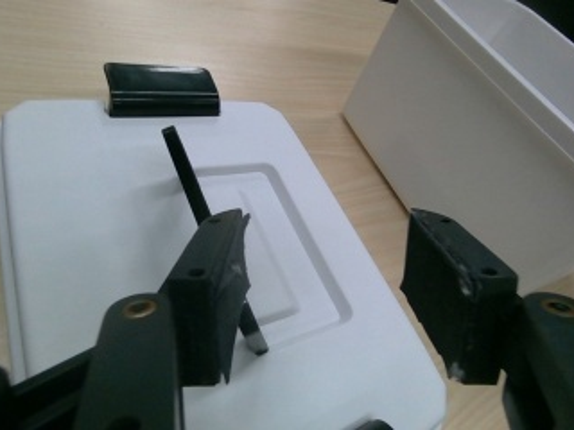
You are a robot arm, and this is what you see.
Q: How far does the surface at (x=553, y=251) lie from the point of view of this shot?
A: 22.4 centimetres.
Q: Does this frame include the lid? (Y/N)
A: Y.
